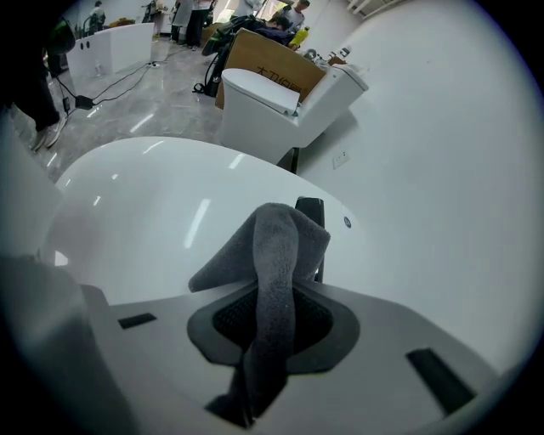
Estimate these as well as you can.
| the spot at (269, 242) depth from viewpoint | 4 inches |
| the spot at (323, 177)/the spot at (269, 207) farther from lens | the spot at (323, 177) |
| cloth pixel | (276, 247) |
